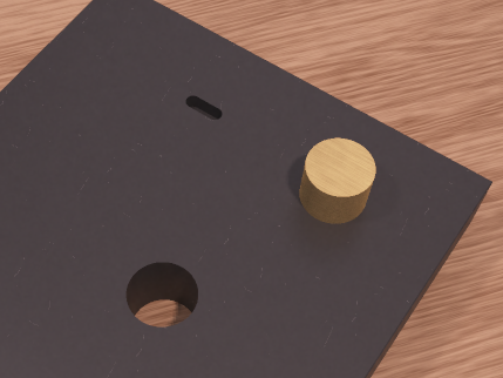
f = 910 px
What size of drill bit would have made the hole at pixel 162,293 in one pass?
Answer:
2.7 cm
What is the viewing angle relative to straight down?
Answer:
33 deg
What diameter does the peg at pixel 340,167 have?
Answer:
2.7 cm
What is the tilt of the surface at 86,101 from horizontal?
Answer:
0 deg
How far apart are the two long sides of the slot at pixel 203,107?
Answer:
0.6 cm
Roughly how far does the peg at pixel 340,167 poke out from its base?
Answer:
1.9 cm
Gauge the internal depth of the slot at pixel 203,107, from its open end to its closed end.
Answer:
0.7 cm
